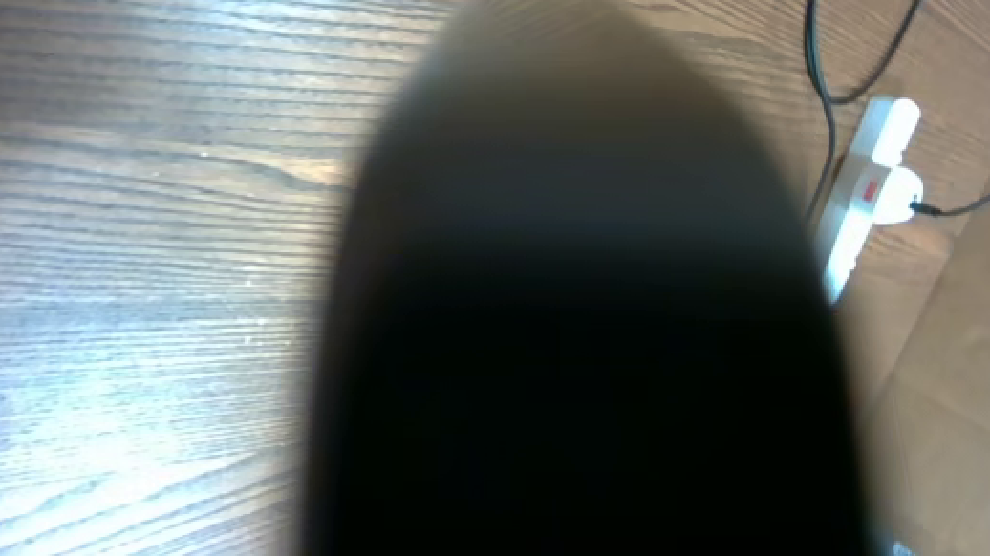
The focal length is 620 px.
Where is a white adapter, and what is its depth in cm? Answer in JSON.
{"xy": [880, 186], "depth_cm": 53.1}
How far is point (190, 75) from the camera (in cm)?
24.1
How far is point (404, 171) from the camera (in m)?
0.31
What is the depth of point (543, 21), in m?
0.32
